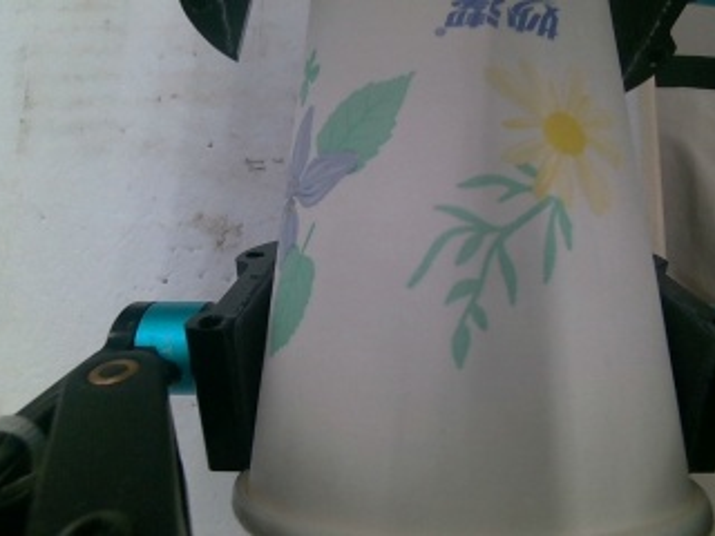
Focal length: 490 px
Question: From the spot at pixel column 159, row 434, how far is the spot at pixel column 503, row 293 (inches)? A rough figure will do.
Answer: 2

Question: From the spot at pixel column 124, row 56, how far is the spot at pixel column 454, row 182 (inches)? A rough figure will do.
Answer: 8

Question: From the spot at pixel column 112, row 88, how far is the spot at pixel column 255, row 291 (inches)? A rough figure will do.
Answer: 7

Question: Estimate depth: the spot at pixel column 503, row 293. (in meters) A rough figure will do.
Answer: 0.06

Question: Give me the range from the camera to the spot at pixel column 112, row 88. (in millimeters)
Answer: 216

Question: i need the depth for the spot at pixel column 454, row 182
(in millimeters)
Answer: 62

